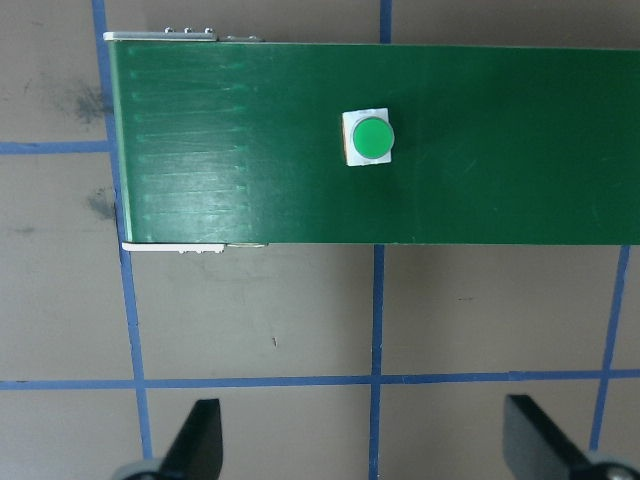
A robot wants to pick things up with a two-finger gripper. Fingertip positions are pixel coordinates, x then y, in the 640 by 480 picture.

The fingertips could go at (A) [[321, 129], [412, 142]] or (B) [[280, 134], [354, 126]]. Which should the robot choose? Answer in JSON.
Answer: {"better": "A", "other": "finger_hits_object"}

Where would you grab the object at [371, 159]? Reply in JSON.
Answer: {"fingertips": [[330, 140], [403, 136]]}

